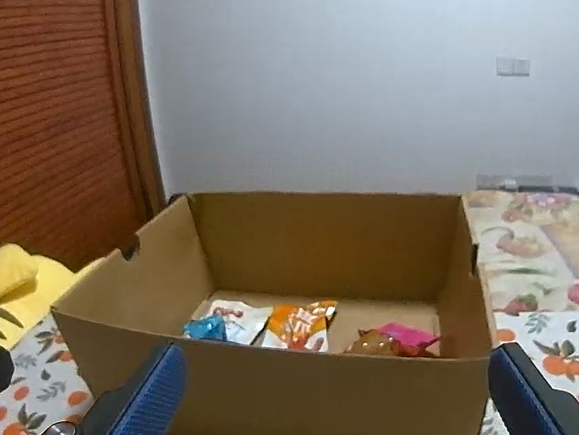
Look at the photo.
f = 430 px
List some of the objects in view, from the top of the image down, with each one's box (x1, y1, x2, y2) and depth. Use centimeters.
- orange snack bag: [262, 300, 336, 351], 39.5 cm
- white snack bag: [196, 300, 272, 345], 42.7 cm
- blue snack package: [184, 315, 227, 341], 37.7 cm
- pink snack package: [377, 322, 439, 350], 37.9 cm

